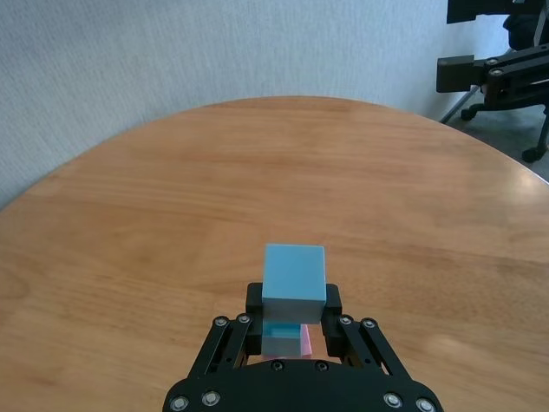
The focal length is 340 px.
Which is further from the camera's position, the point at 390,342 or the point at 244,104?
the point at 244,104

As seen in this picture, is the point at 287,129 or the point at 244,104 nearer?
the point at 287,129

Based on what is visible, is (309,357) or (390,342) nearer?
(309,357)

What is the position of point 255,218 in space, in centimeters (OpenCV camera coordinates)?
(-1.8, 1.2, 32.5)

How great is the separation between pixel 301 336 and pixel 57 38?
1.270ft

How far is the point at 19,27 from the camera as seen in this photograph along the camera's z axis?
33.1cm

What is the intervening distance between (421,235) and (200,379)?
24.3cm

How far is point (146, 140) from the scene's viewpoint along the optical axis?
435mm

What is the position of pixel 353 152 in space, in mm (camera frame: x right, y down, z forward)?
(87, -59, 377)

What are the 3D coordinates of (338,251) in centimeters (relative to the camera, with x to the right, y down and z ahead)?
(5.4, 3.8, 28.9)

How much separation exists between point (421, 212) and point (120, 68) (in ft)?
1.264

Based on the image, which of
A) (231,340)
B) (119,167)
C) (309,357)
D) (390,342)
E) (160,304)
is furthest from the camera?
(119,167)

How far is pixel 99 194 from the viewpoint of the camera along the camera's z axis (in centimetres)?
37.1

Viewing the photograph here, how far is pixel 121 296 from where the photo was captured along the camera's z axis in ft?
0.917

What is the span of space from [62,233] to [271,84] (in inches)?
17.37

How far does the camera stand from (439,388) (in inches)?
8.31

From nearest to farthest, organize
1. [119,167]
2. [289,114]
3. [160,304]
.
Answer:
[160,304]
[119,167]
[289,114]

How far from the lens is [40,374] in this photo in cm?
24.1

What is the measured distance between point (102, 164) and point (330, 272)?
304 mm

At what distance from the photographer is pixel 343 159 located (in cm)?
37.0

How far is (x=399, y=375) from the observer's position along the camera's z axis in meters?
0.114

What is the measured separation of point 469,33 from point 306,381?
1.627m

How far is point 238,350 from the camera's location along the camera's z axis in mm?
127
